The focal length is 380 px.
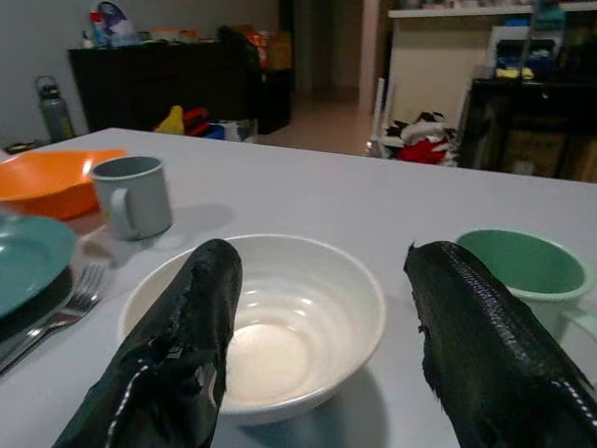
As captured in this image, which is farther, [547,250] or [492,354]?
[547,250]

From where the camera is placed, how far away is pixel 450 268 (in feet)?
0.258

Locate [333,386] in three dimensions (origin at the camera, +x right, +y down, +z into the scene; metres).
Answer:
(0.017, 0.080, 0.182)

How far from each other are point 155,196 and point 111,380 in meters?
0.398

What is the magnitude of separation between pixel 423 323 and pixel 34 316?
33.2 cm

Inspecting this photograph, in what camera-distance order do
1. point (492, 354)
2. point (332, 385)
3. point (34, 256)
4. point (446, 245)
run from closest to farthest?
1. point (492, 354)
2. point (446, 245)
3. point (332, 385)
4. point (34, 256)

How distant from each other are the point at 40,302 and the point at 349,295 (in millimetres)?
262

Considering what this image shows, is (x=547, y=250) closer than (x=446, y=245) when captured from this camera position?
No

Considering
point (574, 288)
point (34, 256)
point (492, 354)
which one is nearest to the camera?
point (492, 354)

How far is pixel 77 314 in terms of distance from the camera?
309 millimetres

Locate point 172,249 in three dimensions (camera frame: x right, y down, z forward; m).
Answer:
(-0.134, 0.032, 0.405)

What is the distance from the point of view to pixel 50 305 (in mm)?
319

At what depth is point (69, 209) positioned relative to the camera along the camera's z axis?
465mm

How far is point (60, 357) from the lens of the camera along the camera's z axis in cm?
27.3

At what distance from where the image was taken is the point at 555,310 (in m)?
0.239

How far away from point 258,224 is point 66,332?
0.713ft

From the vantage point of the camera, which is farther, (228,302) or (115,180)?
(115,180)

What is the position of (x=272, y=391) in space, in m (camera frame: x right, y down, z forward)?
(-0.015, 0.105, 0.232)

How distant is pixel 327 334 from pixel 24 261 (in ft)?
0.971

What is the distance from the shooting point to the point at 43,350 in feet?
0.917

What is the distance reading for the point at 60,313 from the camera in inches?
12.21

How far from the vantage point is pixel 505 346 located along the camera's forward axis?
0.061 meters
